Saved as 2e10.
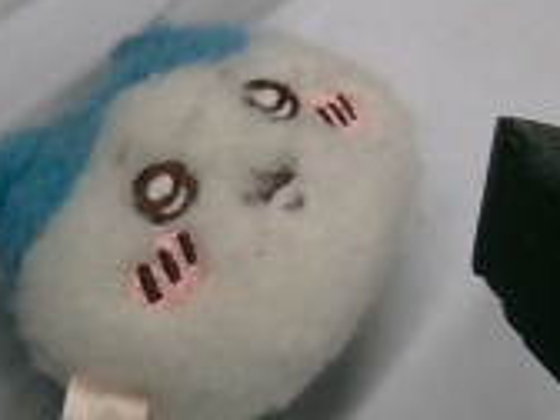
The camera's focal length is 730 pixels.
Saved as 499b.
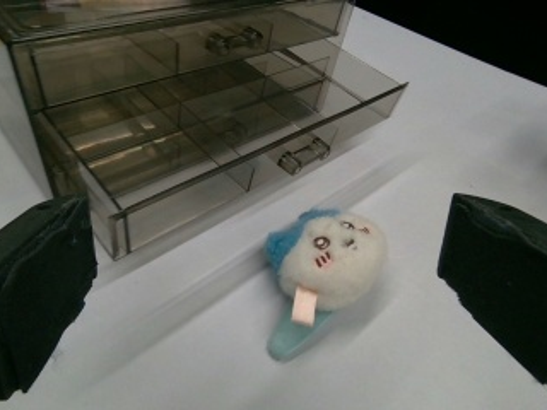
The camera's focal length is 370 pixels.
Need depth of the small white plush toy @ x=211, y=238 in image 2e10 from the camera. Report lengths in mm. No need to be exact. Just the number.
89
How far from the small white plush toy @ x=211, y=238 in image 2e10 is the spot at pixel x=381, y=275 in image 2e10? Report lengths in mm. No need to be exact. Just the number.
25
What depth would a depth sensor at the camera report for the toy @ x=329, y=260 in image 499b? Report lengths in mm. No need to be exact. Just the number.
182
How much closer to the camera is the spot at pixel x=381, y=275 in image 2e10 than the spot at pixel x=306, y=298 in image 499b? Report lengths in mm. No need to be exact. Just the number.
75
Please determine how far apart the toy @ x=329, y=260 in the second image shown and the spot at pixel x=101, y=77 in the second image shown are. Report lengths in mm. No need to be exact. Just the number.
141
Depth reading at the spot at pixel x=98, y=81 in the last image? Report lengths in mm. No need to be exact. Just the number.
172
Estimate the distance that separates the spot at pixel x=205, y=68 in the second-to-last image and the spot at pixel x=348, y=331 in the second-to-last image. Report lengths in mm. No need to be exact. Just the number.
40
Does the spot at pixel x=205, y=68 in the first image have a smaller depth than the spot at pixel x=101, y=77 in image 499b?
yes
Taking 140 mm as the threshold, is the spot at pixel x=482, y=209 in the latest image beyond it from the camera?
no
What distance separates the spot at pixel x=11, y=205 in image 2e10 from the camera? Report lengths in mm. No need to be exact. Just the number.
94
